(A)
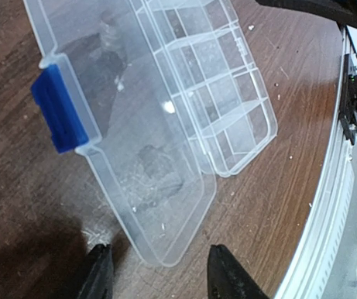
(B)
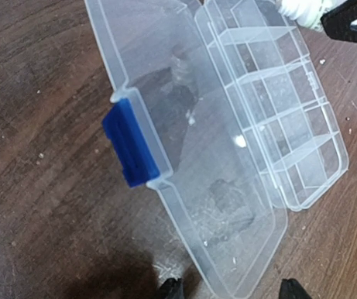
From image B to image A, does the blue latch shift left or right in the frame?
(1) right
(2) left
(2)
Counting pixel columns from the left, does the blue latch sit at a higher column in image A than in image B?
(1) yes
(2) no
(2)
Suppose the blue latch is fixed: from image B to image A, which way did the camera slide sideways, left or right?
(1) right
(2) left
(1)
